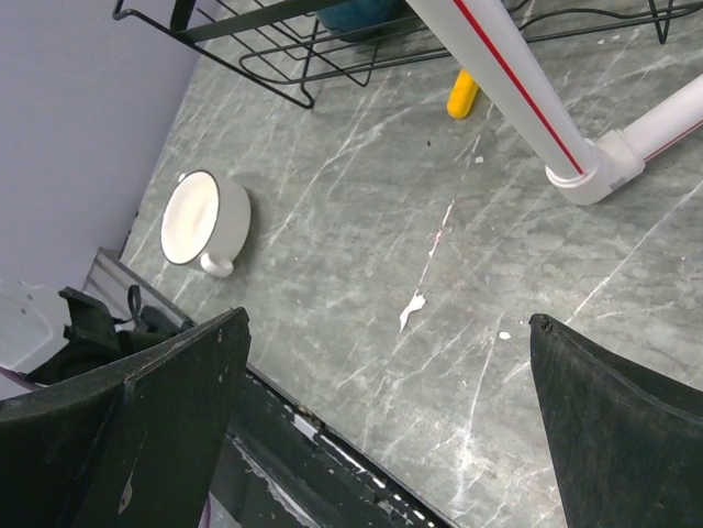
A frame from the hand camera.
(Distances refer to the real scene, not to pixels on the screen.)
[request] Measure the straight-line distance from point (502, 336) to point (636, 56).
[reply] 0.218 m
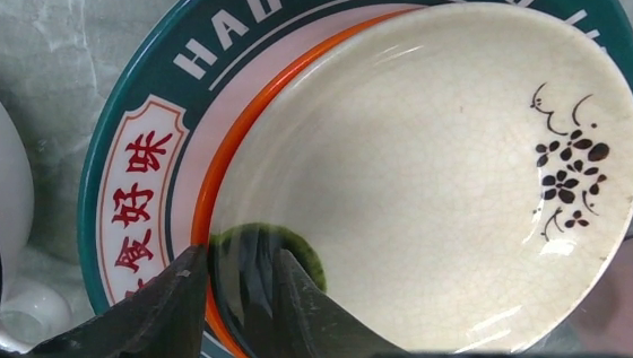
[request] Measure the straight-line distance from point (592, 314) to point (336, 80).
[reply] 0.169 m
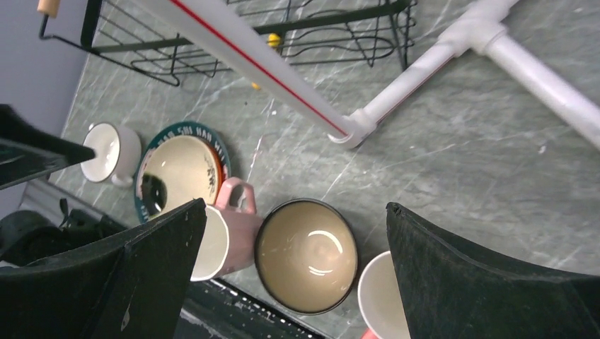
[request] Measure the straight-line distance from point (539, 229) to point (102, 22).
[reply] 0.868 m
